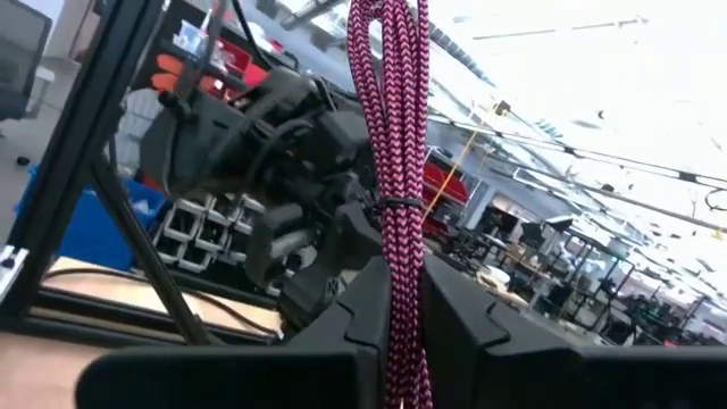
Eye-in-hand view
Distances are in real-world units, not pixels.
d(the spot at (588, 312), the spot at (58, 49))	669 cm.
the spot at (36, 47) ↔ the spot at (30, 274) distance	265 cm.
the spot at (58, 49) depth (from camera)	365 cm.
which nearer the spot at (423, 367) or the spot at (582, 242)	The spot at (423, 367).
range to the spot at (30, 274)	40 cm.
